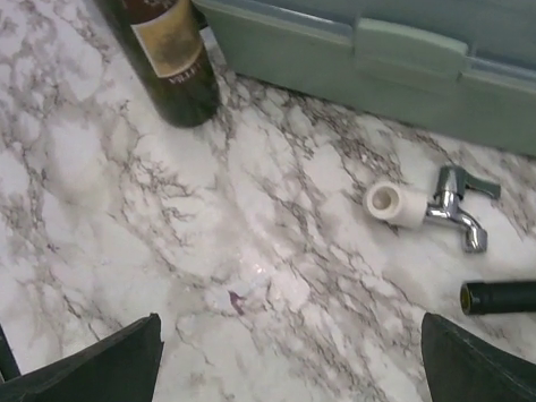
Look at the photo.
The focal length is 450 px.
Is the horizontal gap from the white cap located at (396, 205) to the left edge bigger than half the image width?
1) no 2) yes

2

If a cursor that belongs on the white cap located at (396, 205) sat on the bottle located at (153, 26) instead, which way would it be off, right or left?
1) left 2) right

1

When the bottle located at (153, 26) is dragged toward the photo's centre, which side of it leads, left or right?
1) left 2) right

2

